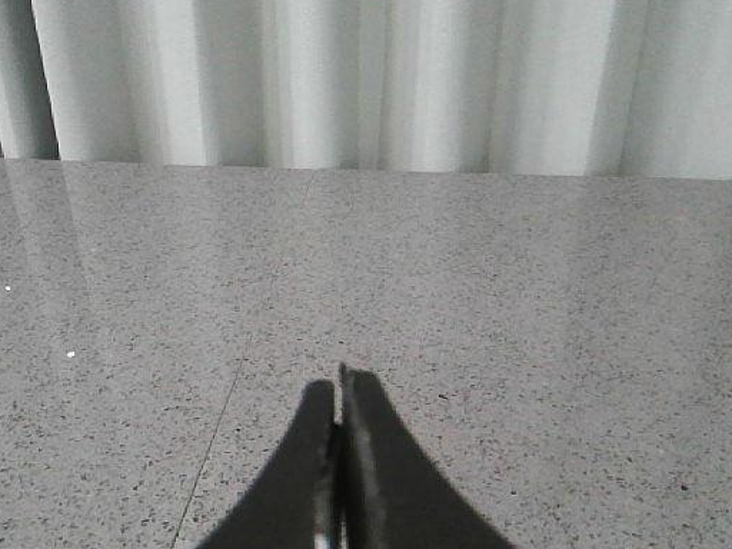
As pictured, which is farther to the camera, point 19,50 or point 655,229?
point 19,50

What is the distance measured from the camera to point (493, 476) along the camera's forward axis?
36.0 cm

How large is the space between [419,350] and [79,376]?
20.8 centimetres

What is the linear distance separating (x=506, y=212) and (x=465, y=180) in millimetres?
82

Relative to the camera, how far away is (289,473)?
0.278 ft

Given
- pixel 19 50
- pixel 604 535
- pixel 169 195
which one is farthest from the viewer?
pixel 19 50

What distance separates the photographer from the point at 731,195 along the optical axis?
0.676 m

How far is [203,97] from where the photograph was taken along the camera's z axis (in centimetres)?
68.8

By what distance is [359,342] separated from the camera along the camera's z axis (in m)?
0.457

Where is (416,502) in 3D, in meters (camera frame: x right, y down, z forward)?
(0.005, 0.025, 0.078)

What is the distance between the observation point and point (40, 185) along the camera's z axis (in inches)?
26.64

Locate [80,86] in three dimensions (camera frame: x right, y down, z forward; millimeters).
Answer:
(-295, -194, 709)

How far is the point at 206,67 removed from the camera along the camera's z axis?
67.8 cm

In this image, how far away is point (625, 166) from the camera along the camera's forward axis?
0.741 meters

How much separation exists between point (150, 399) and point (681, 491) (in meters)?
0.280

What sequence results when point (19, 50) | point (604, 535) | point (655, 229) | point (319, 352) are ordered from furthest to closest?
point (19, 50) > point (655, 229) > point (319, 352) > point (604, 535)

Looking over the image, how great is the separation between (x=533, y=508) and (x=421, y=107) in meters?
0.448

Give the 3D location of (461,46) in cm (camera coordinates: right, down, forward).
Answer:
(9.0, -21.6, 66.2)

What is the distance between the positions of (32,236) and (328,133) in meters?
0.297

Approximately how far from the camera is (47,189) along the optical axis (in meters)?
0.666

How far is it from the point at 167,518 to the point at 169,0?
0.502m

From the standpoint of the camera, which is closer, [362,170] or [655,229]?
[655,229]

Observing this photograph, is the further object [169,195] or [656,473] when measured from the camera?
[169,195]
